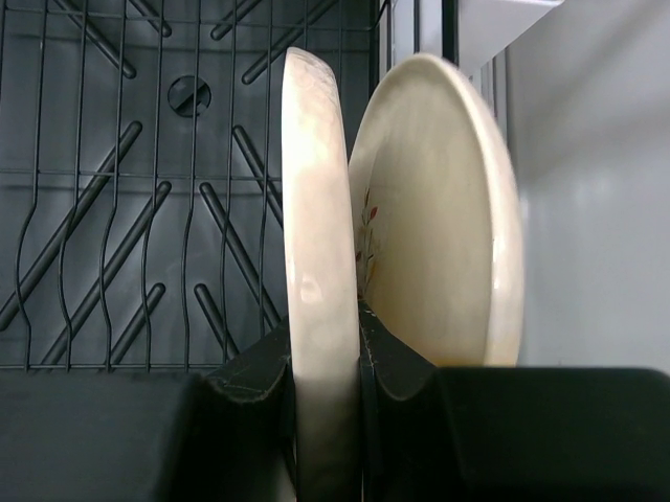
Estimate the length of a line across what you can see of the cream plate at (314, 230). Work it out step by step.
Actual size ≈ 1.4 cm
Opposite edges: (286, 276), (355, 273)
Apparent size = sqrt((355 - 286)^2 + (276 - 273)^2) = 69 px
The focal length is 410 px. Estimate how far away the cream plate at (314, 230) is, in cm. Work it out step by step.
Depth = focal length * actual size / apparent size = 410 * 1.4 / 69 = 8.3 cm
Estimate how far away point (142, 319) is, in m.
0.31
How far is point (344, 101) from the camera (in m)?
0.33
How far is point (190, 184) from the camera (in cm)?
32.2
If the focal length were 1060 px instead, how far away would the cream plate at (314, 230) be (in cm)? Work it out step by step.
Depth = focal length * actual size / apparent size = 1060 * 1.4 / 69 = 21.5 cm
